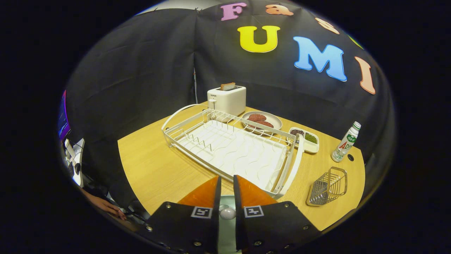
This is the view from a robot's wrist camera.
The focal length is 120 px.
The range from the camera to pixel <235, 55> is 25 inches.
The Euclidean distance from pixel <299, 181> to the light wooden table @ <148, 165> measures 19 inches.
The depth of the light wooden table @ <148, 165> is 12 inches.
